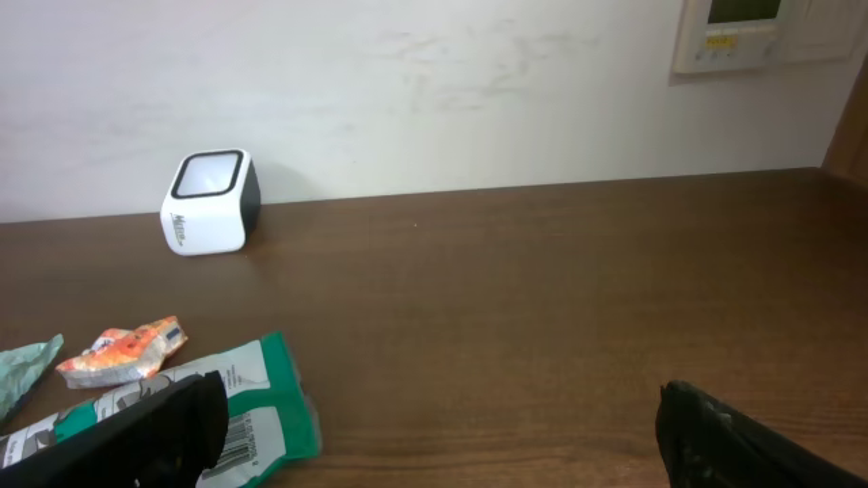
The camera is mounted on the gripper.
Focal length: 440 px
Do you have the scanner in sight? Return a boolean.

True

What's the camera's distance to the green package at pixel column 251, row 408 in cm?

29.0 cm

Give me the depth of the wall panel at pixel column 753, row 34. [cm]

51.7 cm

